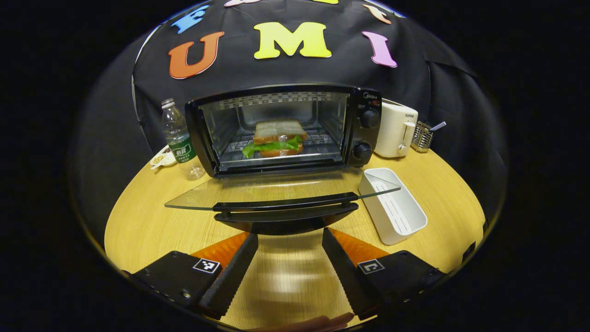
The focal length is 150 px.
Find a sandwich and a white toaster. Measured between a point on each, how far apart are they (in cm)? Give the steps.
Sandwich: pixel (279, 134), depth: about 25.3 cm
White toaster: pixel (398, 115), depth: about 24.3 cm
Gap across the image: about 26.3 cm
Depth gap = 25.3 - 24.3 = 1.0 cm
Distance = sqrt(gap across the image^2 + depth gap^2) = sqrt(26.3^2 + 1.0^2) = 26.3 cm
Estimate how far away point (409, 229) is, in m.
0.157
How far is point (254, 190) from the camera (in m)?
0.262
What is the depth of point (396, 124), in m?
0.258
